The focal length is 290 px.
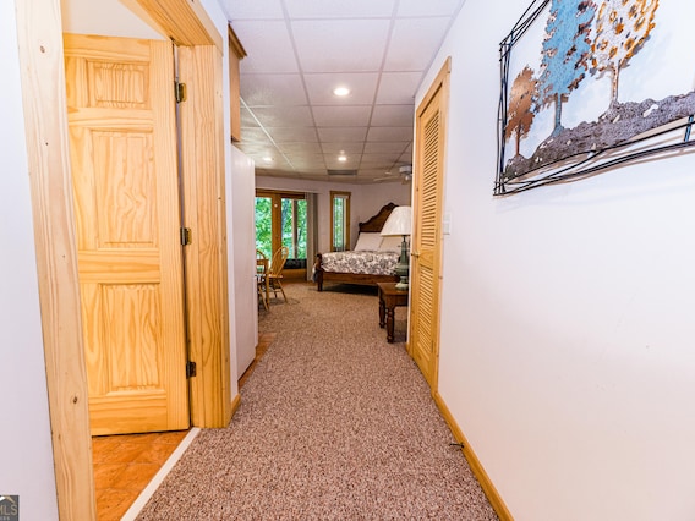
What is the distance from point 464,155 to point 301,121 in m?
2.35

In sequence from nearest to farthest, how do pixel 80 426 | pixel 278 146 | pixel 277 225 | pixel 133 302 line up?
pixel 80 426 < pixel 133 302 < pixel 278 146 < pixel 277 225

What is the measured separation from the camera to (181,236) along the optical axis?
1558 millimetres

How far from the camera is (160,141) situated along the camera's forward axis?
1.49 m

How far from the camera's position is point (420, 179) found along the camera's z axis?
2.66m

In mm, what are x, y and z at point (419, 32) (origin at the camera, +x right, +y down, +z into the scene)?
(449, -1453, 1888)

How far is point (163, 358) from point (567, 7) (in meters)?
2.24

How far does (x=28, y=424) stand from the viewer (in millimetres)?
622

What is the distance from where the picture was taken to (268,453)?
1518mm

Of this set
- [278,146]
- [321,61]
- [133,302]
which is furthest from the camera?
[278,146]

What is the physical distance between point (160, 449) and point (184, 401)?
0.79ft

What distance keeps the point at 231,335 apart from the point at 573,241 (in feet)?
5.92

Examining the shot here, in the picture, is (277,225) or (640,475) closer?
(640,475)

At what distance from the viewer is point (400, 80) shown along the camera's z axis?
2.48 m

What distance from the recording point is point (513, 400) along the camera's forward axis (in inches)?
45.2

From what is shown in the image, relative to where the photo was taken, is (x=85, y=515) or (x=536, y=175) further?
(x=536, y=175)

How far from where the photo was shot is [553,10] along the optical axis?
938 mm

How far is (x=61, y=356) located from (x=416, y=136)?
2789mm

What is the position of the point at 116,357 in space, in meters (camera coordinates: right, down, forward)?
(-1.29, 0.54, 1.57)

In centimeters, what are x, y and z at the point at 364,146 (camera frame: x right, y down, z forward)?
(23, -169, 434)

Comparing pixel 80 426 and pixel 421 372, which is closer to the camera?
pixel 80 426

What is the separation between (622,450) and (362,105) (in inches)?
120

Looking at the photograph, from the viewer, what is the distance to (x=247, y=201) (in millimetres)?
2452
